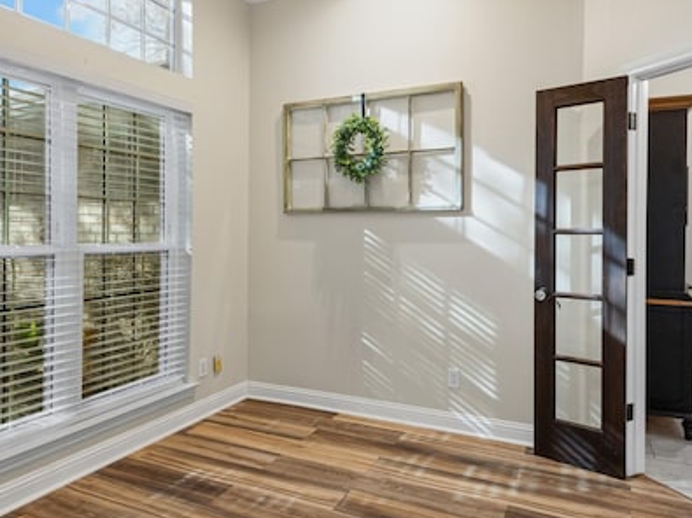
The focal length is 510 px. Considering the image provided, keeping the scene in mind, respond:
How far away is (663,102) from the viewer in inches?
128

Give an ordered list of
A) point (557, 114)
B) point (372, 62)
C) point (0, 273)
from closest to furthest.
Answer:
point (0, 273), point (557, 114), point (372, 62)

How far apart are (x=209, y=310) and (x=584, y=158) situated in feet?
8.54

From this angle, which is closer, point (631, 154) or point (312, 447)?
point (631, 154)

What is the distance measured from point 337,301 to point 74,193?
5.94 feet

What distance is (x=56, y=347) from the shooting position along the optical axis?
2.69 meters

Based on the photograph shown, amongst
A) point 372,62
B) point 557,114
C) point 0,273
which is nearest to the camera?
point 0,273

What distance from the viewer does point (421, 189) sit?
11.0ft

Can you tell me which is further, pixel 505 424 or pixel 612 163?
pixel 505 424

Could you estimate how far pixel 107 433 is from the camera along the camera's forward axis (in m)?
2.94

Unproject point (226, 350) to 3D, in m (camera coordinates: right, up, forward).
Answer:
(-0.88, -0.67, 3.80)

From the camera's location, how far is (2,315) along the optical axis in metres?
2.45

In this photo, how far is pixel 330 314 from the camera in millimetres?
3692

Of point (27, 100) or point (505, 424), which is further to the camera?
point (505, 424)

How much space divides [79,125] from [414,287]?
2.22 meters

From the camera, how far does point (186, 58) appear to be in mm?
3347

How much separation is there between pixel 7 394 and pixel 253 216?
195 centimetres

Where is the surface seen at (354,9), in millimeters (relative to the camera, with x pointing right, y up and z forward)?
(61, 1755, 3478)

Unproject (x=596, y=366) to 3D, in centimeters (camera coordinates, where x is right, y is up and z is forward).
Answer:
(137, -59, 282)

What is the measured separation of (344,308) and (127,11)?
2360 millimetres

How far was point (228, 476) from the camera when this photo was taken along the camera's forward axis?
109 inches

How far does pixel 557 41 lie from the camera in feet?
9.67

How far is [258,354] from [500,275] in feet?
6.31
